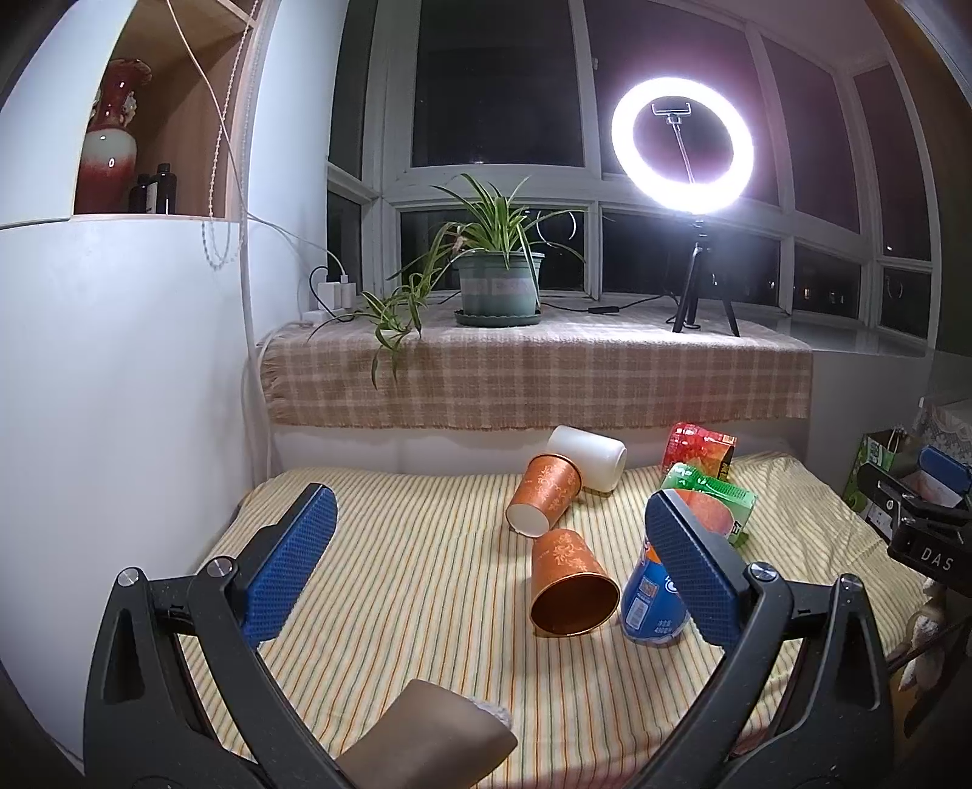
(1) Suppose the fingers open to 3 centimetres. Is the orange patterned cup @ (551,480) narrow enough to slip between them?
Solution: no
(2) i want the striped cloth @ (420,587) where the orange patterned cup @ (551,480) is. how far left/right, up/down and forward/back in camera terms? (in cm) Roughly is fine.
Solution: right: 14 centimetres / up: 9 centimetres / forward: 8 centimetres
